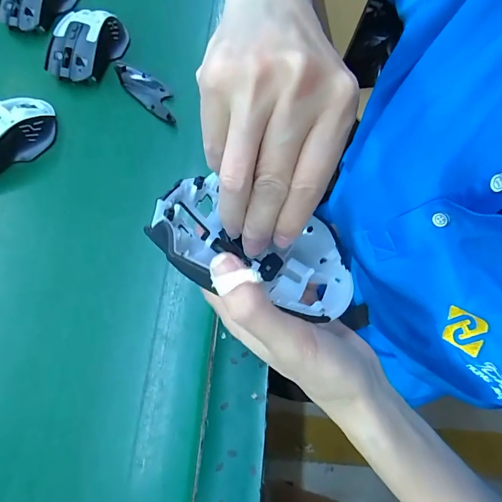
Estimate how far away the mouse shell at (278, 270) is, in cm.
20.0
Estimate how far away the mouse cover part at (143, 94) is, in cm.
40.3
